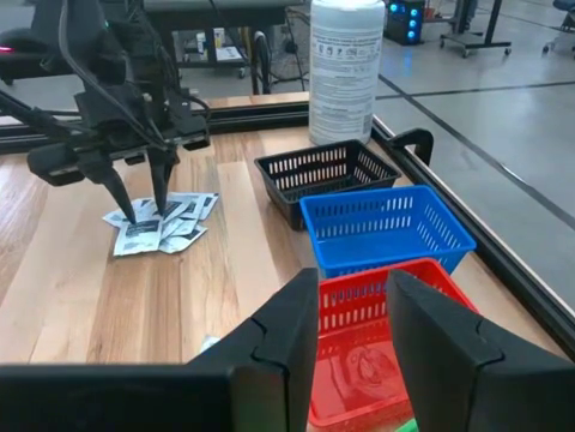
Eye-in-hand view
Query: how far to the red basket at (359, 349) from gripper tips in each direction
Answer in a sentence.
Result: The fingertips need to go 1.0 inches to the right, 6.7 inches down and 7.0 inches forward.
Query: By how much, and which way, is the white packet at (139, 238) off to the side of the gripper? Tell me briefly.
Result: From here, 8.4 inches to the left.
Query: What is the projected distance from the fingertips to the white packet at (139, 238) along the approach direction? Answer in a sentence.
Result: I'd say 12.2 inches.
